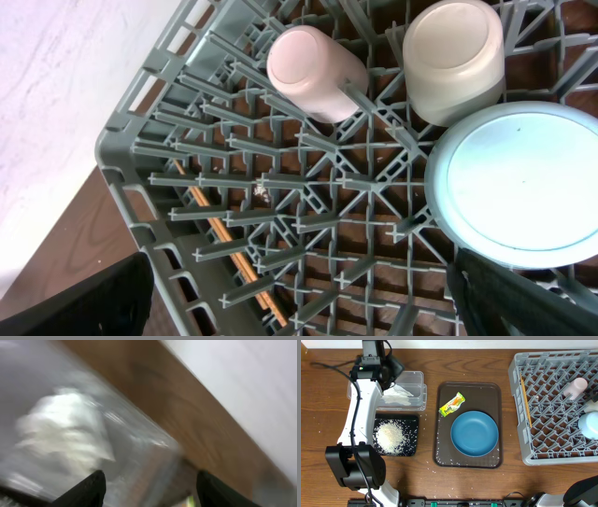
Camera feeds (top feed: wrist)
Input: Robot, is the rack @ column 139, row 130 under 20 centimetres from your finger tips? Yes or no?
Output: no
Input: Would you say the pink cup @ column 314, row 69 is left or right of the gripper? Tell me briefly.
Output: From what I can see, right.
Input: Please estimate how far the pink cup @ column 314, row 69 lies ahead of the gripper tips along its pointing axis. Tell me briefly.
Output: I'd say 17.4 centimetres.
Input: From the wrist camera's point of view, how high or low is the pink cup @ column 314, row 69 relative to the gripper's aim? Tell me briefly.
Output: 4.2 centimetres up in the tool frame.
